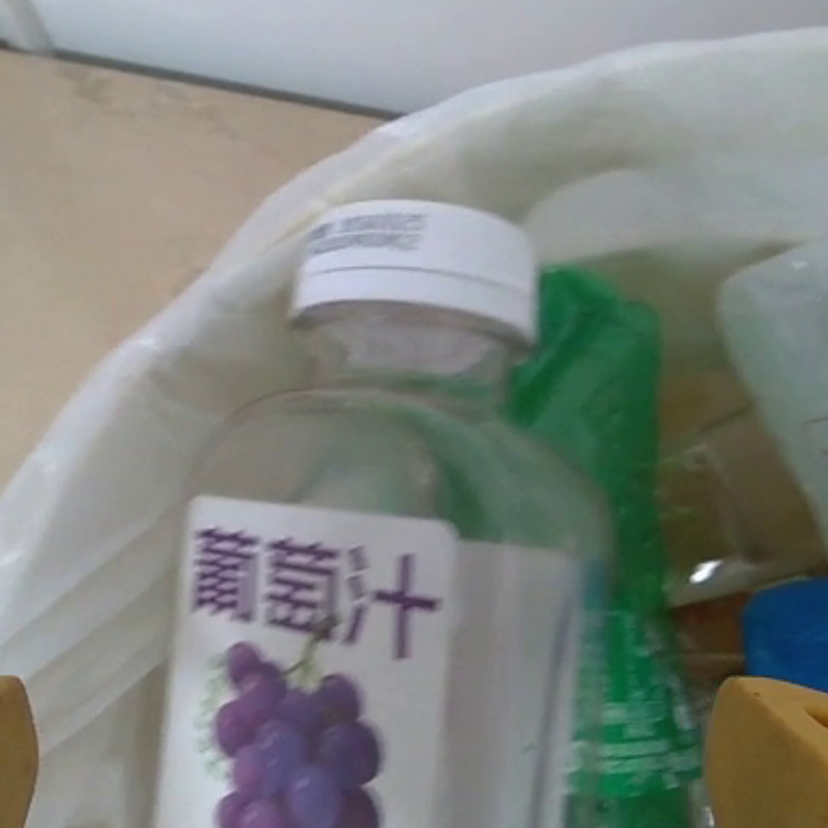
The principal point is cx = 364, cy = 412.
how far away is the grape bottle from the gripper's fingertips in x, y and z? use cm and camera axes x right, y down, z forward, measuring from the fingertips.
(-0.3, 0.1, 2.7)
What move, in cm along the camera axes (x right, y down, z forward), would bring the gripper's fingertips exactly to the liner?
(-4.2, -2.5, 3.8)
